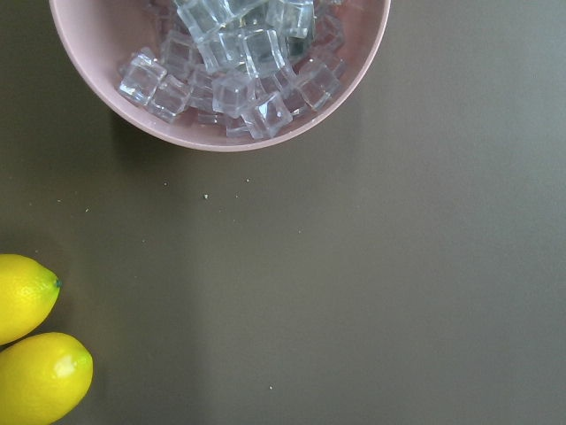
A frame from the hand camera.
Which is closer: point (519, 20), point (93, 21)?
Point (93, 21).
What is the distance between the camera and point (504, 67)?
Roughly 34.7 cm.
Guess how far point (510, 252) is from the lens.
Roughly 36.1 cm.
Can you tell how far point (188, 73) is from the camera?
Roughly 28.2 cm.
What's the distance from my viewpoint to point (330, 246)?
Roughly 35.3 cm.
Camera distance of point (509, 182)?
Roughly 35.6 cm.
